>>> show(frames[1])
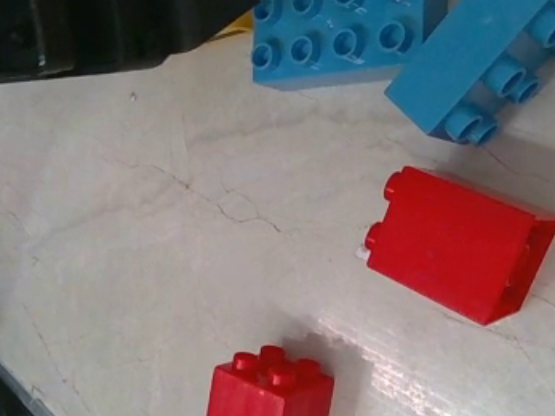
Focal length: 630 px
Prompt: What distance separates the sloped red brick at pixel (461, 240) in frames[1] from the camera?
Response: 16.8 cm

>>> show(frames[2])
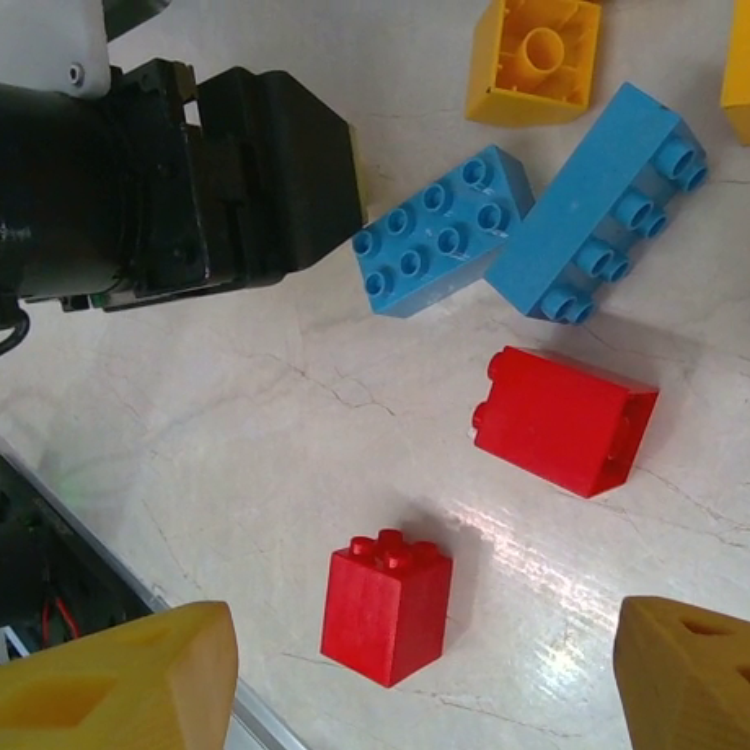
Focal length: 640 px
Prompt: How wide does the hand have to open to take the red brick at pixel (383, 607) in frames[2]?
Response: 4.4 cm

